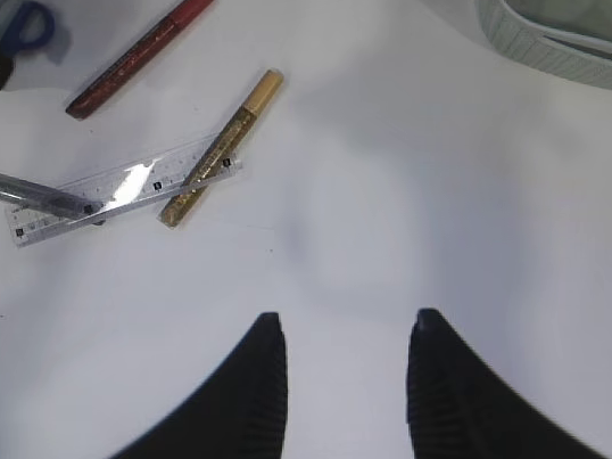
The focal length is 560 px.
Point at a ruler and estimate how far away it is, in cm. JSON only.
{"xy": [143, 182], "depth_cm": 39.5}
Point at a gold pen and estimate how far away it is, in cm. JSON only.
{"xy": [251, 108], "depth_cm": 38.7}
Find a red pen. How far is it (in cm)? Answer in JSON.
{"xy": [166, 31], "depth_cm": 39.5}
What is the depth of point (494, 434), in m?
0.074
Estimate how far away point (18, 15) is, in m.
0.409
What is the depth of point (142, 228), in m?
0.398
